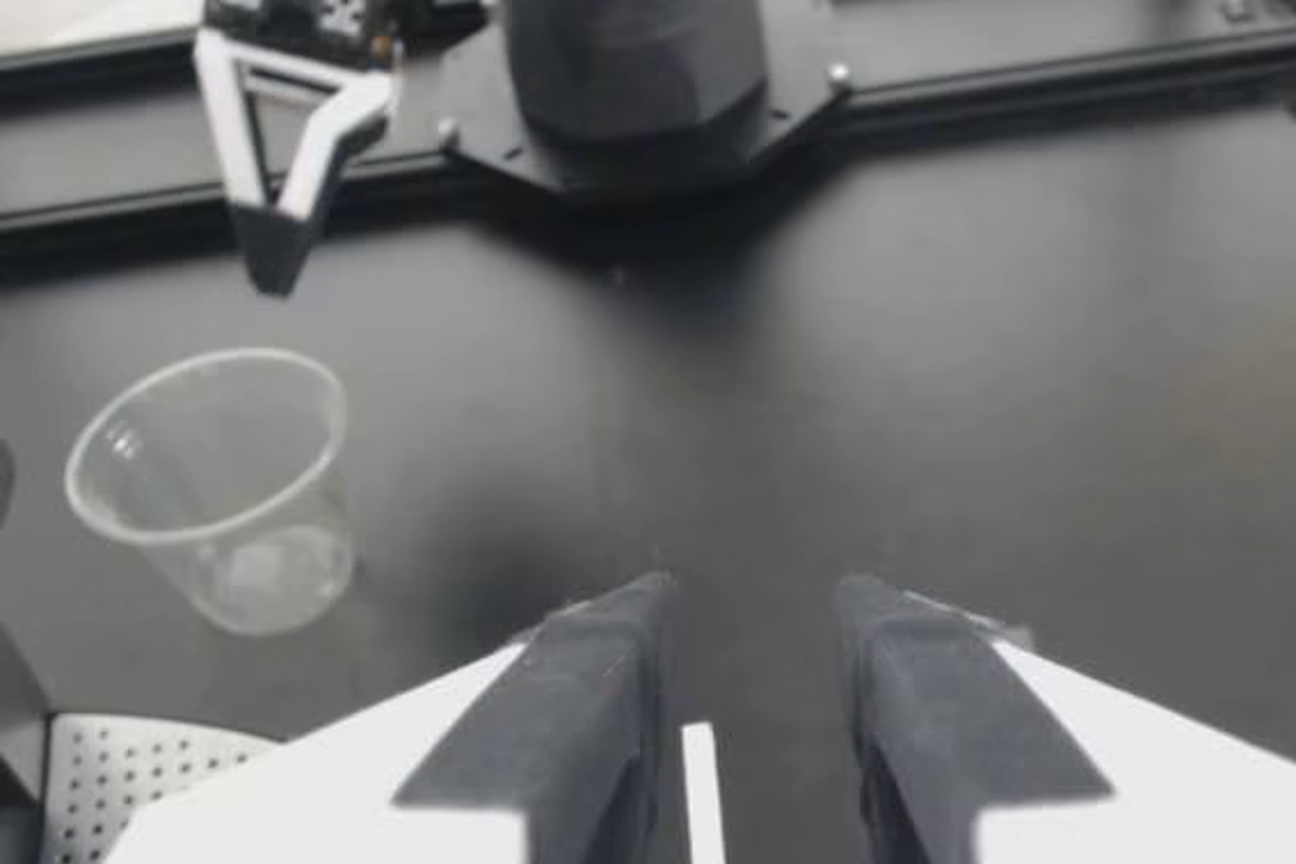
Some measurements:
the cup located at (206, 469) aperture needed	9 cm
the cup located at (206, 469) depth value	54 cm
